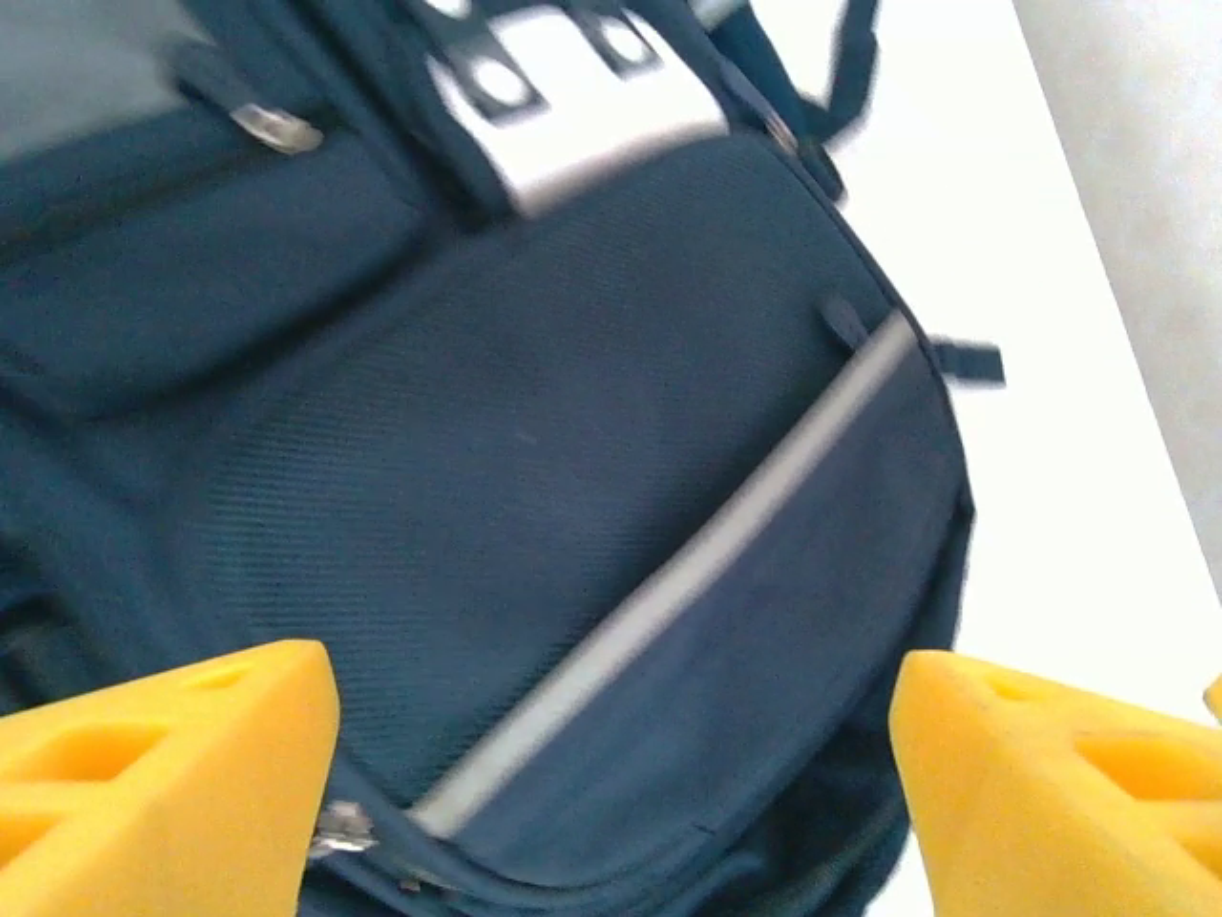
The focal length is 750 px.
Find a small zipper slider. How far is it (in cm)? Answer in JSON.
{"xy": [201, 67], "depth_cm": 19.5}
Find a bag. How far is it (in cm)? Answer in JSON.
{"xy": [451, 342], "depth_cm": 19.4}
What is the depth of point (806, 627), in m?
0.229
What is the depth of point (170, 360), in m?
0.165
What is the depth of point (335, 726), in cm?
9.6
